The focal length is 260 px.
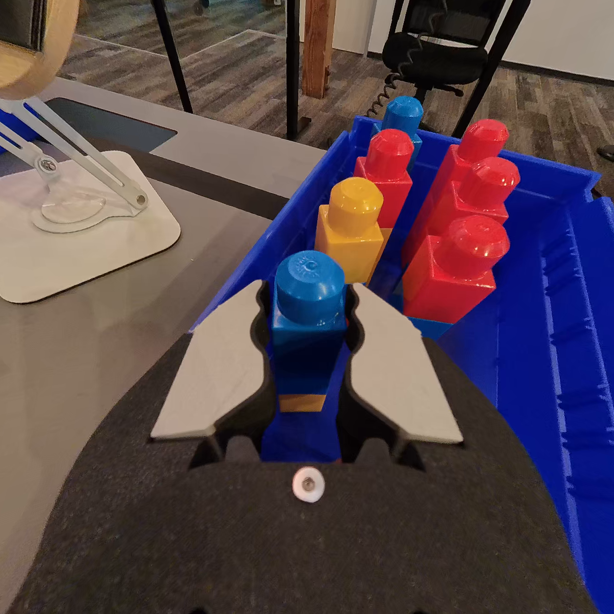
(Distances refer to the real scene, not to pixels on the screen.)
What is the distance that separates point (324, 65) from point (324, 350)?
2.748 meters

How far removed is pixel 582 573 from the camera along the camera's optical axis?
0.389ft

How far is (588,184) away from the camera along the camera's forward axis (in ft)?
0.706

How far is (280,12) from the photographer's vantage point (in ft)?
12.494

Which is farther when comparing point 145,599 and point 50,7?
point 50,7

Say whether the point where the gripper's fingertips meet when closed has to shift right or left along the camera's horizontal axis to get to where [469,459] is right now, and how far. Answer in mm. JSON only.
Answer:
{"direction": "right", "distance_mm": 35}

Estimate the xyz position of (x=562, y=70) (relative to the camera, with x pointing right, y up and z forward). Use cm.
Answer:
(283.0, 261.7, 285.1)

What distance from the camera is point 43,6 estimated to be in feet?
0.364

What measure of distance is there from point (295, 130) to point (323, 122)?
0.386 m

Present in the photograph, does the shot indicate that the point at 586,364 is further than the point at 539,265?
No

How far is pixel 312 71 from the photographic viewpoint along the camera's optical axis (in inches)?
83.22

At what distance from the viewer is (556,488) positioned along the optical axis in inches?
5.57

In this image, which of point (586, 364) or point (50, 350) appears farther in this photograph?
point (50, 350)

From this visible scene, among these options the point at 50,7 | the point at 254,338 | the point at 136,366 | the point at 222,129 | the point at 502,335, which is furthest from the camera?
the point at 222,129

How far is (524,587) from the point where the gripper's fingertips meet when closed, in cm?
12.1

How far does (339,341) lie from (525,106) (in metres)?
3.654

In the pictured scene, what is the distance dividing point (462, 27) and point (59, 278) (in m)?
2.208

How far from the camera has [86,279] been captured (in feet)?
0.818

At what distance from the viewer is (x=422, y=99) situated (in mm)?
1481

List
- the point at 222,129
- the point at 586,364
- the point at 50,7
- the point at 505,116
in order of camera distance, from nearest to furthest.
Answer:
the point at 50,7, the point at 586,364, the point at 222,129, the point at 505,116

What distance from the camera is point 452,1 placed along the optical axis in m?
1.362

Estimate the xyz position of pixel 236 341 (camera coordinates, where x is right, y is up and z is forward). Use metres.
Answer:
(-0.024, -0.012, 0.088)

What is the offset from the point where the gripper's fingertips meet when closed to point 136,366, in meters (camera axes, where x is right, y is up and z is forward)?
(-0.140, -0.059, 0.067)

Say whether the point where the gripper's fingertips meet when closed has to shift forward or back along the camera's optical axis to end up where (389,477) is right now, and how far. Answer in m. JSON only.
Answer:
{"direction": "back", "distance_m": 0.093}

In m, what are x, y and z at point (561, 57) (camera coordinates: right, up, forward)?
(2.742, 2.694, 2.780)

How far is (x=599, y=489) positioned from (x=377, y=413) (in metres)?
0.151

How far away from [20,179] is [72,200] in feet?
0.335
